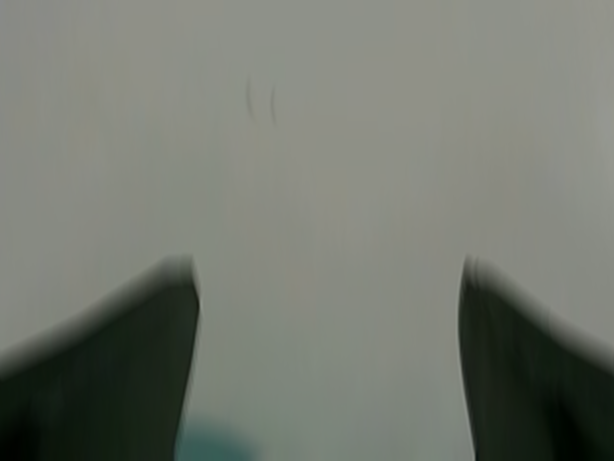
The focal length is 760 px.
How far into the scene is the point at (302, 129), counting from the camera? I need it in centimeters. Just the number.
45.1
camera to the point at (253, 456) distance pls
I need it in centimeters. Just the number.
43.6
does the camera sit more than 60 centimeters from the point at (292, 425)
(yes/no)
no
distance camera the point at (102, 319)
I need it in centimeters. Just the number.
11.7
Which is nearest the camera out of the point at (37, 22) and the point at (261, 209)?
point at (261, 209)
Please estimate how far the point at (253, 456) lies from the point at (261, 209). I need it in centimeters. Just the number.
14.1
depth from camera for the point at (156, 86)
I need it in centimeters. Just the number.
49.4
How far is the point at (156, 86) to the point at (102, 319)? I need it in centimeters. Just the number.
39.7
